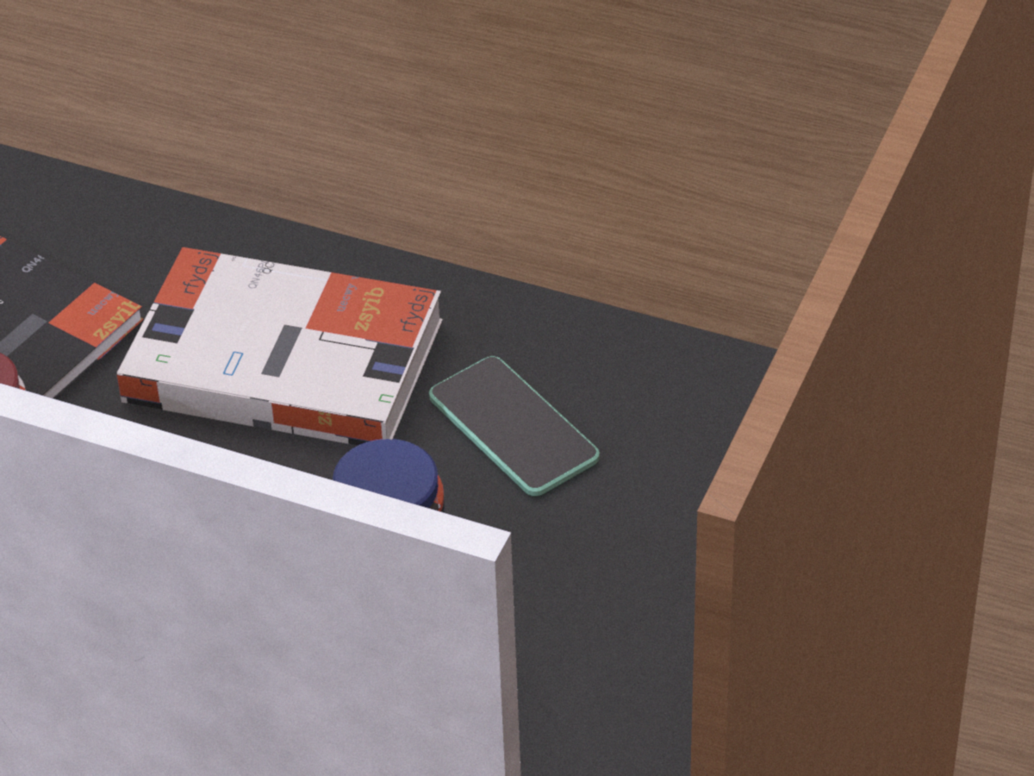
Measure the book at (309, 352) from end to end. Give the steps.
Physical size ~ 22.6 cm
Opposite edges: (143, 324), (420, 371)
Size in pixels = sqrt((420 - 143)**2 + (371 - 324)**2) = 281 px
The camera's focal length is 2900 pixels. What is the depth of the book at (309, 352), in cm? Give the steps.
Depth = focal length * physical size / size in pixels = 2900 * 22.6 / 281 = 233.2 cm
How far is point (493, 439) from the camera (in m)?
2.257
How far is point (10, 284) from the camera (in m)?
2.386
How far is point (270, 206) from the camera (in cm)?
371.4
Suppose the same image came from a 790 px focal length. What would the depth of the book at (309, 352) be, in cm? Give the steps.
Depth = focal length * physical size / size in pixels = 790 * 22.6 / 281 = 63.5 cm
